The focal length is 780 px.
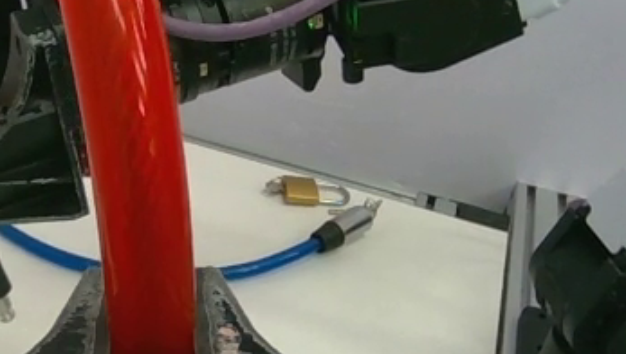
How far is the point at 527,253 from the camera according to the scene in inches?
29.43

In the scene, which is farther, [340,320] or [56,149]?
[340,320]

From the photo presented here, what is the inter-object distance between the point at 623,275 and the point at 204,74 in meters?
0.283

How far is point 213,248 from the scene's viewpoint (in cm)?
67.1

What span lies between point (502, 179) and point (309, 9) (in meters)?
0.554

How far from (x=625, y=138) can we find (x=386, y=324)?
0.325 m

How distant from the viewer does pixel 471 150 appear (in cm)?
84.0

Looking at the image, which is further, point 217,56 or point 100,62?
point 217,56

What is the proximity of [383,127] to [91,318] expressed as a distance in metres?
0.752

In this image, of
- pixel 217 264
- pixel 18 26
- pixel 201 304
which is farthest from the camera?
pixel 217 264

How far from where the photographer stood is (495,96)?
80.9 cm

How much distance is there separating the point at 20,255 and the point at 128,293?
55.7cm

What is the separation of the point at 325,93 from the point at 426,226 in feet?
0.611

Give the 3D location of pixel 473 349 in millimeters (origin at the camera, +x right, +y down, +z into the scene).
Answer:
(119, 132, 628)

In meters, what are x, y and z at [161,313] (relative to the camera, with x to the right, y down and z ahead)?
(-0.021, 0.019, 0.105)

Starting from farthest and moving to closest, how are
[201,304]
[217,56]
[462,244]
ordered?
[462,244], [217,56], [201,304]

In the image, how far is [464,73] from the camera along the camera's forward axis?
0.804m

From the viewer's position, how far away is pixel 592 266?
504 mm

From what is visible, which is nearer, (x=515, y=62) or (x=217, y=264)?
(x=217, y=264)

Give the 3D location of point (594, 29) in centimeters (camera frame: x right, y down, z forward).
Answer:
(24.7, -13.2, 75.8)

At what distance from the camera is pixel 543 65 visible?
30.85 inches

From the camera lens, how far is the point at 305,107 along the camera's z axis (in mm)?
860

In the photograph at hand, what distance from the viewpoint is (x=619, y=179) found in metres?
0.506
